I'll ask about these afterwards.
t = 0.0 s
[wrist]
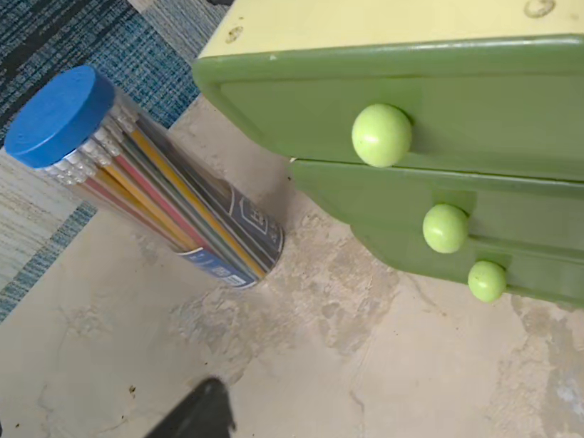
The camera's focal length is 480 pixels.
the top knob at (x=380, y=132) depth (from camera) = 177 mm.
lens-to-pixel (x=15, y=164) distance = 682 mm.
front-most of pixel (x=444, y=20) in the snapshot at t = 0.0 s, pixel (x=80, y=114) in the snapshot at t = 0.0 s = Pixel (x=444, y=20) in the snapshot at t = 0.0 s.
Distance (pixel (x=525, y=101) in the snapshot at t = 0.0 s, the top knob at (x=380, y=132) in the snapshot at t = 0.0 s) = 56 mm.
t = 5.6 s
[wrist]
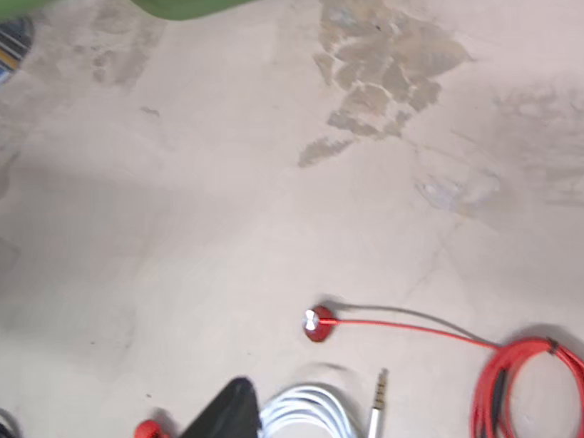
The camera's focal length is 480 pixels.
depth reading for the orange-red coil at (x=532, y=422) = 212 mm.
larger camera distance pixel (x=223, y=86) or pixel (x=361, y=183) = Pixel (x=223, y=86).
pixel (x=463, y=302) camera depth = 237 mm.
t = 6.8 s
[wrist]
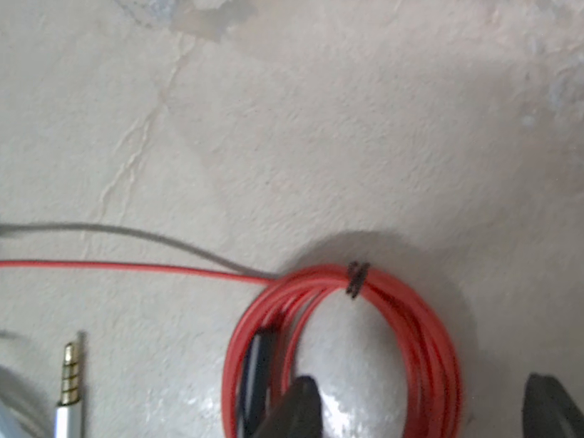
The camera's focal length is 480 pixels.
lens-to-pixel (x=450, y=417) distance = 113 mm.
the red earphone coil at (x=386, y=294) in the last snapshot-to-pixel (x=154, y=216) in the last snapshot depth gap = 32 mm.
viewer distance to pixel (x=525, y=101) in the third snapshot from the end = 140 mm.
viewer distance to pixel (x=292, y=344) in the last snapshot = 129 mm.
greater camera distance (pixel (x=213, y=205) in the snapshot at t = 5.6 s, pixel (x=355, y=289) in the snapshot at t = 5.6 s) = Pixel (x=213, y=205) in the snapshot at t = 5.6 s.
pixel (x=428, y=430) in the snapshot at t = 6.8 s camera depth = 114 mm.
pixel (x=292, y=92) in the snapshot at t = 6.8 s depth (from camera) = 123 mm.
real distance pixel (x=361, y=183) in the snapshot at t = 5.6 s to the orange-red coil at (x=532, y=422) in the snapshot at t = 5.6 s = 141 mm.
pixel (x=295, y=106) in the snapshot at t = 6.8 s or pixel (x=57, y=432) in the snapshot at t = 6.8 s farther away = Pixel (x=57, y=432) in the snapshot at t = 6.8 s.
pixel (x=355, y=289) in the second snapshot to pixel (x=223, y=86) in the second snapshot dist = 164 mm.
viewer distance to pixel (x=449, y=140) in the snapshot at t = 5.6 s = 257 mm.
